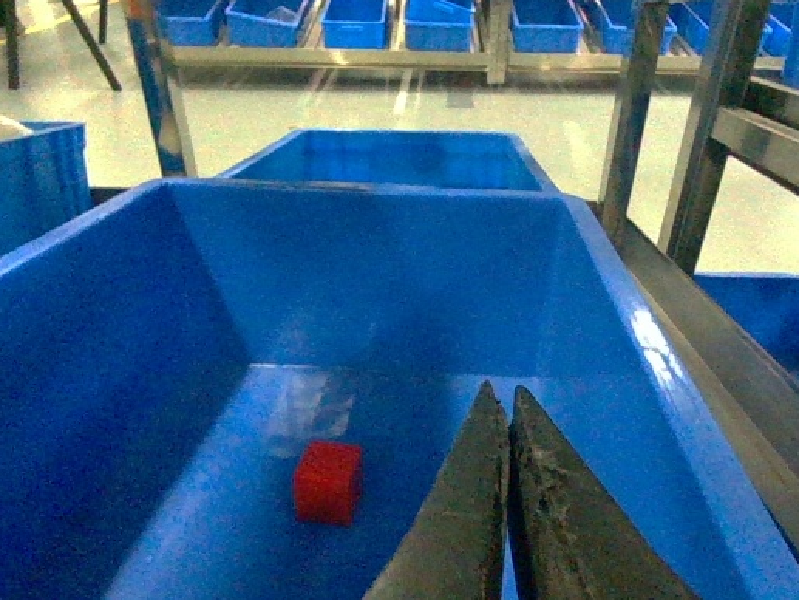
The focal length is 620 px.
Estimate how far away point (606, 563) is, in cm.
6.6
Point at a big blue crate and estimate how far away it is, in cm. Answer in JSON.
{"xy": [265, 336], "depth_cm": 55.4}
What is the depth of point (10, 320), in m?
0.337
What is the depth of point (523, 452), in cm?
8.1
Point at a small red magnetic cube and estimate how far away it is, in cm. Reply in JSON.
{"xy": [329, 470], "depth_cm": 38.9}
